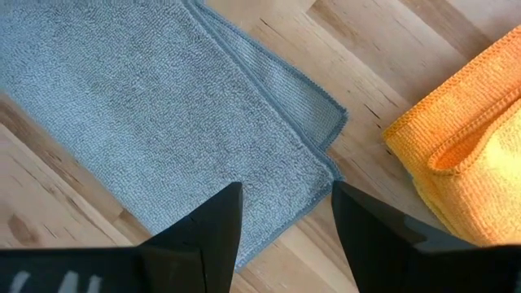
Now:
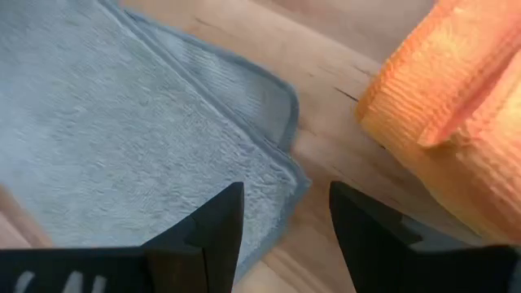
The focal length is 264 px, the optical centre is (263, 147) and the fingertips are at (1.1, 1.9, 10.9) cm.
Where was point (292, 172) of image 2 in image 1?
[330, 168]
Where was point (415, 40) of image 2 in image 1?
[434, 97]
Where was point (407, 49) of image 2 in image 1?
[428, 101]
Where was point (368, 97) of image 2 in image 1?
[397, 126]
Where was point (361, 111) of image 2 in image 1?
[389, 133]
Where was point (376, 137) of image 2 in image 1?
[396, 152]
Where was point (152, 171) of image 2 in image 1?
[212, 151]
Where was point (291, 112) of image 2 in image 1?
[336, 125]
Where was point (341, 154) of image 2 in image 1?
[358, 152]
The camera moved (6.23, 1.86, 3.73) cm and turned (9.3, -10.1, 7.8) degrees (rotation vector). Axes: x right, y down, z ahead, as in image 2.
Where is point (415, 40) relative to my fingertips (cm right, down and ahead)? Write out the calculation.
Same point in image 1: (434, 97)
Lens distortion: small
Corrected for the turn = (434, 97) rotated by (-9.3, 10.1, -7.8) degrees = (496, 108)
Parallax in x = 496 - 415 = 81 px
Pixels from centre = 496 - 263 = 233 px
Depth = (focal length * move right - pixels from centre * move ahead) / parallax = (264 * 6.23 - 233 * 3.73) / 81 = (1644.72 - 869.09) / 81 = 775.63 / 81 = 9.6 cm
Right of the camera = (x - centre x) * depth / focal length = (415 - 263) * 9.6 / 264 = 5.5 cm
Down from the camera = (y - centre y) * depth / focal length = (40 - 147) * 9.6 / 264 = -3.9 cm
From the fingertips = (right, down, depth) - fingertips = (5.5, -3.9, 9.6) - (1.1, 1.9, 10.9) = (4.4, -5.8, -1.3) cm
Between the fingers? no
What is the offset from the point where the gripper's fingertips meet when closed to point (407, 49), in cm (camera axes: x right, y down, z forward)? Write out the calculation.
Same point in image 1: (428, 101)
Lens distortion: small
Corrected for the turn = (428, 101) rotated by (-9.3, 10.1, -7.8) degrees = (490, 113)
Parallax in x = 490 - 407 = 83 px
Pixels from centre = 490 - 263 = 227 px
Depth = (focal length * move right - pixels from centre * move ahead) / parallax = (264 * 6.23 - 227 * 3.73) / 83 = (1644.72 - 846.71) / 83 = 798.01 / 83 = 9.6 cm
Right of the camera = (x - centre x) * depth / focal length = (407 - 263) * 9.6 / 264 = 5.2 cm
Down from the camera = (y - centre y) * depth / focal length = (49 - 147) * 9.6 / 264 = -3.6 cm
From the fingertips = (right, down, depth) - fingertips = (5.2, -3.6, 9.6) - (1.1, 1.9, 10.9) = (4.1, -5.5, -1.3) cm
Between the fingers? no
